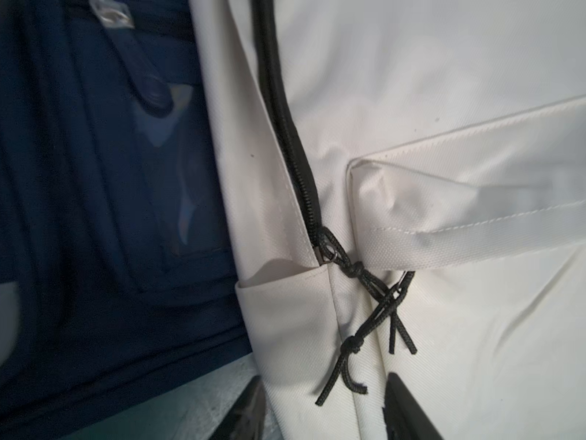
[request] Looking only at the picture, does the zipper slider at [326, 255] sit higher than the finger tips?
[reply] Yes
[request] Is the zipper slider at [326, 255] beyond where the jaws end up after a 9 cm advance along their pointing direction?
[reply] No
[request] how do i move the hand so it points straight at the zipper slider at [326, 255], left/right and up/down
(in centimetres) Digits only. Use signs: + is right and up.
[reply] +0.0, +1.8
